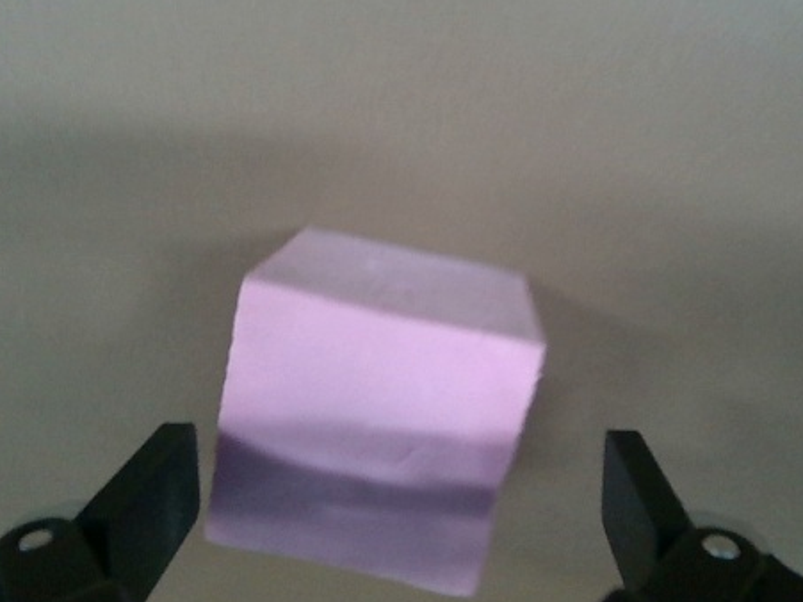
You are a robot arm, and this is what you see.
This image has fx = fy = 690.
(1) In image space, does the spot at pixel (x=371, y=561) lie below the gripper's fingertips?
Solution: yes
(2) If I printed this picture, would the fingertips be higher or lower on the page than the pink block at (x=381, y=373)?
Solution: lower
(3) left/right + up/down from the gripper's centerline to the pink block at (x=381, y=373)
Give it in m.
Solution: left 0.00 / up 0.03
